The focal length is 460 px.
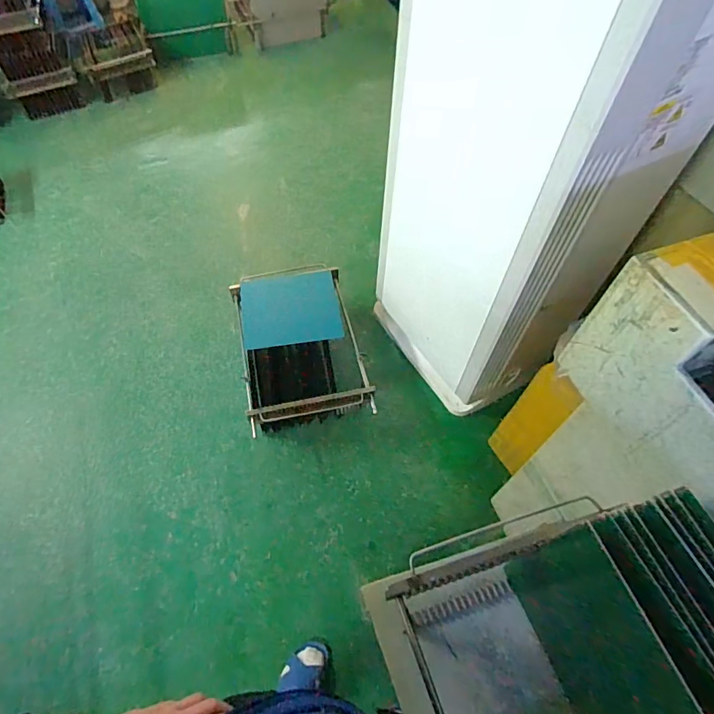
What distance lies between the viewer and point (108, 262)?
2102mm

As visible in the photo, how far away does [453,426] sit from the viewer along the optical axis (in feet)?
5.673

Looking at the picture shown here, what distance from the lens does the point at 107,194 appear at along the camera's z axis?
2387mm

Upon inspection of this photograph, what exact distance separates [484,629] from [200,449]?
1090 millimetres

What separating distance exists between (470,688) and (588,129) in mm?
1016

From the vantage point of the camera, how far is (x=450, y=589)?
3.158 ft

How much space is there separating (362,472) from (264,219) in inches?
54.31

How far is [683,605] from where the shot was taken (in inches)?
23.08

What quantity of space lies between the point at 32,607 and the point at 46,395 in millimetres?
776

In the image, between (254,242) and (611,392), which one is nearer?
(611,392)

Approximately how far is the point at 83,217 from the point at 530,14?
7.382ft

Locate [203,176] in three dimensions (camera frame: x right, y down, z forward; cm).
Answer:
(-87.8, -101.5, 249.9)

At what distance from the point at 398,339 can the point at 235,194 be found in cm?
127.8

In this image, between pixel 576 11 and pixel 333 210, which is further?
pixel 333 210

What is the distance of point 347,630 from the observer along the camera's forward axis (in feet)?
4.452

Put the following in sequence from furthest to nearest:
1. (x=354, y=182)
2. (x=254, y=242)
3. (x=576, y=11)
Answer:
1. (x=354, y=182)
2. (x=254, y=242)
3. (x=576, y=11)

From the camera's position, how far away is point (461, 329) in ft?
5.174

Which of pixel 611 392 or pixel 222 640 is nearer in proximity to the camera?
pixel 611 392

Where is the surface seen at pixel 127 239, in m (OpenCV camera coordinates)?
(-1.171, -0.596, 2.199)

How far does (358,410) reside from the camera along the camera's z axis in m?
1.761

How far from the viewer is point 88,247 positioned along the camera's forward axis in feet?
7.044

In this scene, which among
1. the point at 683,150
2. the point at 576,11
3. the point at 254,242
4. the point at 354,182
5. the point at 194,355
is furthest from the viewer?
the point at 354,182

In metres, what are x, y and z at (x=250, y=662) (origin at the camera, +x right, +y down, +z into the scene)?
(-0.321, 0.888, 1.321)
